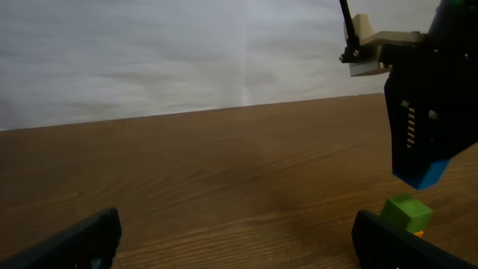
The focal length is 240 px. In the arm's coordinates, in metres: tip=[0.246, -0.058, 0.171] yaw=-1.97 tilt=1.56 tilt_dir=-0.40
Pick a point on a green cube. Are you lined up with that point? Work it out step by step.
Green cube: at (408, 211)
Where the gripper would land, going straight down: below the image
Gap right in the image ≈ 0.145 m
Gap up in the image ≈ 0.093 m
Image right, in the arm's axes = (cos(yaw), sin(yaw)) = (cos(-1.97), sin(-1.97)) = (-0.389, -0.921)
Image up, in the arm's axes = (-sin(yaw), cos(yaw)) = (0.921, -0.389)
Move = gap right · image right + gap up · image up = 0.145 · (-0.389, -0.921) + 0.093 · (0.921, -0.389) = (0.029, -0.170) m
New position = tip + move = (0.246, -0.058) + (0.029, -0.170) = (0.275, -0.228) m
Length of the move = √(0.029² + (-0.170)²) = 0.172 m
Lined up (within 0.02 m)? 0.172 ≥ 0.02, so no
